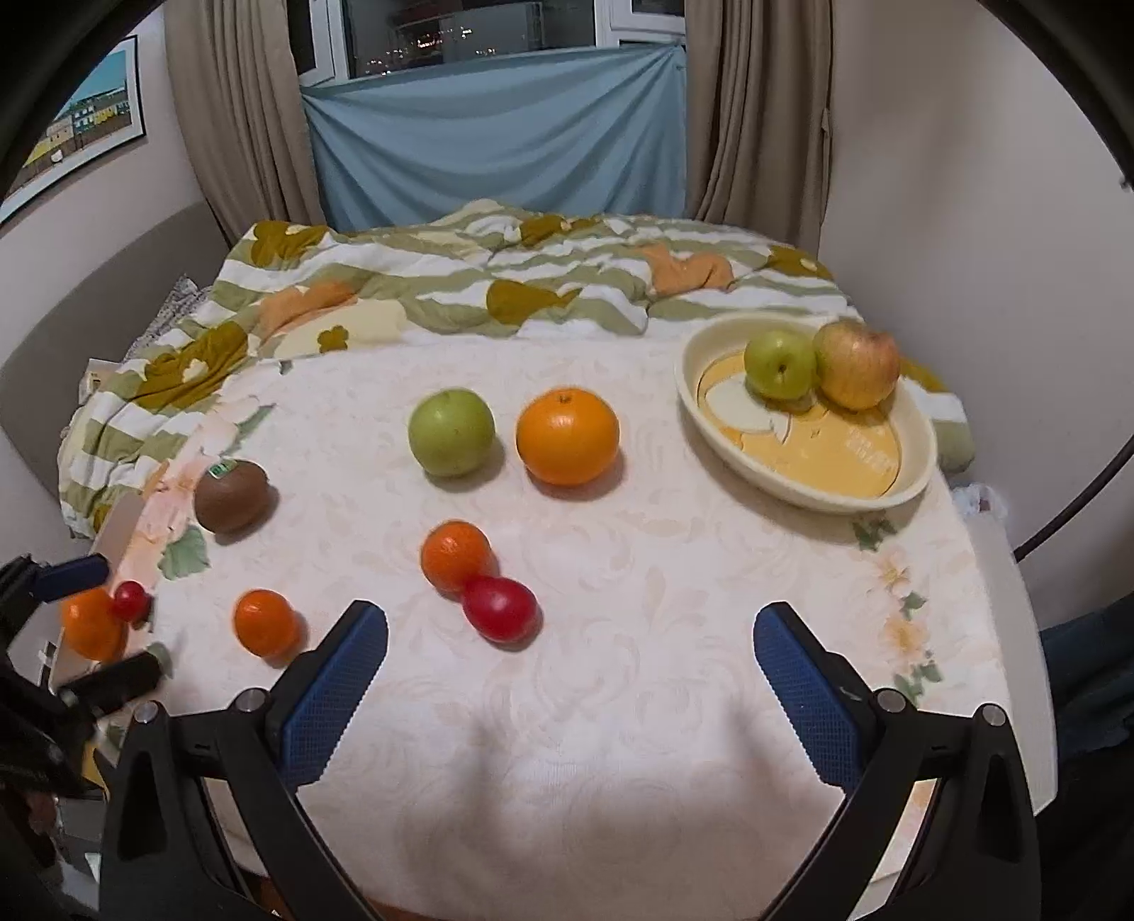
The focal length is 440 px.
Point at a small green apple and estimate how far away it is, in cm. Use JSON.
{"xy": [777, 363], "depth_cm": 26.0}
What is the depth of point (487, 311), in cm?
71.4
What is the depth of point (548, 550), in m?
0.23
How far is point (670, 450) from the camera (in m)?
0.27
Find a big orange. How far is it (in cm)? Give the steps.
Position in the image: (567, 434)
Opposite edges: (521, 461), (615, 414)
Apparent span = sqrt((615 - 521)^2 + (461 - 414)^2) = 105 px
Real span: about 5.7 cm
Distance = focal length * real span / apparent span = 440 * 5.7 / 105 = 23.9 cm
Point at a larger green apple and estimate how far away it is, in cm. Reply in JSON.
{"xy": [451, 431], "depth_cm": 23.4}
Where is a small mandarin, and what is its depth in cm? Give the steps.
Position in the image: (455, 553)
Opposite edges: (436, 526), (471, 581)
Apparent span = sqrt((471 - 436)^2 + (581 - 526)^2) = 65 px
Real span: about 3.2 cm
Distance = focal length * real span / apparent span = 440 * 3.2 / 65 = 21.7 cm
